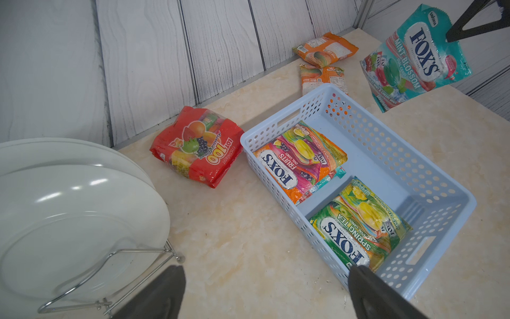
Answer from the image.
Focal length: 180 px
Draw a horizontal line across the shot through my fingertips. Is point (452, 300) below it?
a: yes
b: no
a
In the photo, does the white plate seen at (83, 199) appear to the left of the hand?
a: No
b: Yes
b
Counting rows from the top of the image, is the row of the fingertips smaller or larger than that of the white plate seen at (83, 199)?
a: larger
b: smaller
a
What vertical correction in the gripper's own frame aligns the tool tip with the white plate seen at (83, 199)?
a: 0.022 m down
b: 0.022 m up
a
